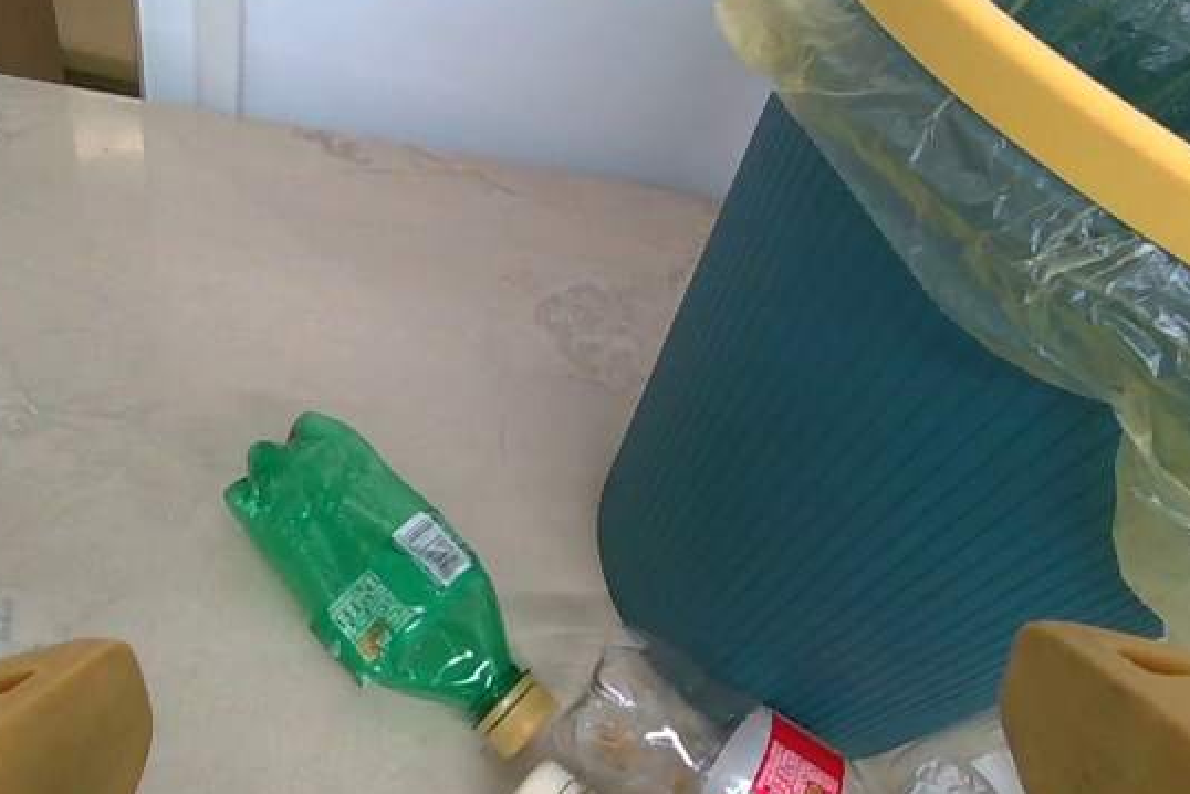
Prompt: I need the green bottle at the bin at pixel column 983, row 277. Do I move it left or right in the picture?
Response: right

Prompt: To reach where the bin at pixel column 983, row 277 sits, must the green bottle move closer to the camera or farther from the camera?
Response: closer

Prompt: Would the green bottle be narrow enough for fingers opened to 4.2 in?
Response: Yes

